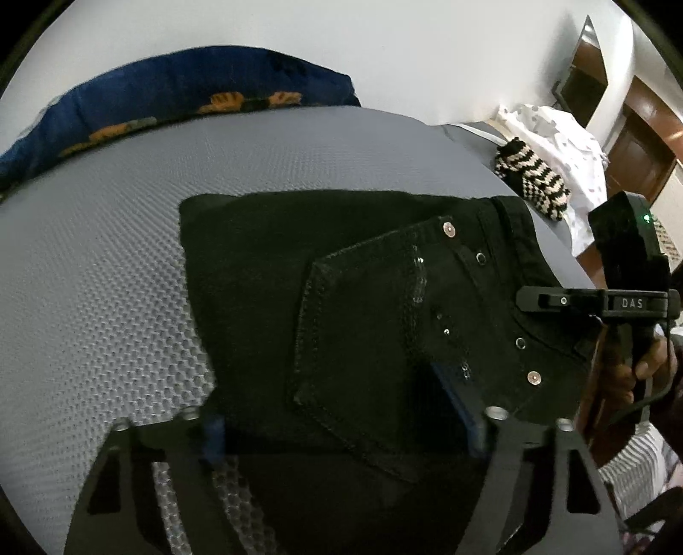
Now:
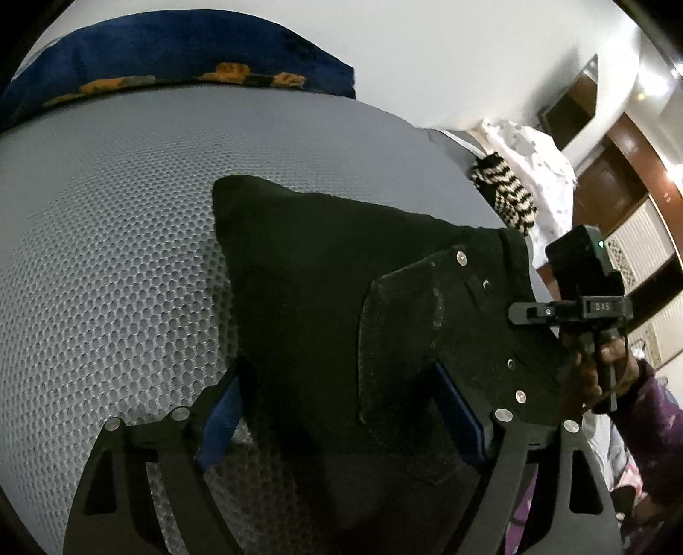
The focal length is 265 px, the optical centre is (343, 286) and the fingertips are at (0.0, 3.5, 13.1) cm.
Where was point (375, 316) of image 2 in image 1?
[319, 298]
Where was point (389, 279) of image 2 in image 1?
[336, 258]
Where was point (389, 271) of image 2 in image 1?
[338, 249]
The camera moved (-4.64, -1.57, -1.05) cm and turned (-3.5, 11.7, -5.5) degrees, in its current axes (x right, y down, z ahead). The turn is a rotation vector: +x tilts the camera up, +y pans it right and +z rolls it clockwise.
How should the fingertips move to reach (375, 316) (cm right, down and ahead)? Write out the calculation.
Match in image 1: (319, 298)
Lens distortion: small
With the camera's turn undone = (319, 298) rotated by (3.5, -11.7, 5.5) degrees = (262, 277)
Shift in x = 262 − 375 = -113 px
Pixels from centre = 262 − 343 = -81 px
Depth = (focal length × move right − pixels from centre × move ahead) ÷ shift = (265 × (-4.64) − (-81) × (-1.05)) ÷ (-113) = (-1229.6 − 85.05) ÷ (-113) = -1314.65 ÷ (-113) = 11.6 cm
Right of the camera = (x − centre x) × depth ÷ focal length = (375 − 343) × 11.6 ÷ 265 = 1.4 cm
Down from the camera = (y − centre y) × depth ÷ focal length = (316 − 286) × 11.6 ÷ 265 = 1.3 cm
From the fingertips = (right, down, depth) − fingertips = (1.4, 1.3, 11.6) − (0.0, 3.5, 13.1) = (1.4, -2.2, -1.5) cm
Between the fingers? no
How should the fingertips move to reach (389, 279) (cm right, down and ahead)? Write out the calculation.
Match in image 1: (336, 258)
Lens distortion: small
With the camera's turn undone = (336, 258) rotated by (3.5, -11.7, 5.5) degrees = (284, 237)
Shift in x = 284 − 389 = -105 px
Pixels from centre = 284 − 343 = -59 px
Depth = (focal length × move right − pixels from centre × move ahead) ÷ shift = (265 × (-4.64) − (-59) × (-1.05)) ÷ (-105) = (-1229.6 − 61.95) ÷ (-105) = -1291.55 ÷ (-105) = 12.3 cm
Right of the camera = (x − centre x) × depth ÷ focal length = (389 − 343) × 12.3 ÷ 265 = 2.1 cm
Down from the camera = (y − centre y) × depth ÷ focal length = (279 − 286) × 12.3 ÷ 265 = -0.3 cm
From the fingertips = (right, down, depth) − fingertips = (2.1, -0.3, 12.3) − (0.0, 3.5, 13.1) = (2.1, -3.8, -0.8) cm
Between the fingers? no
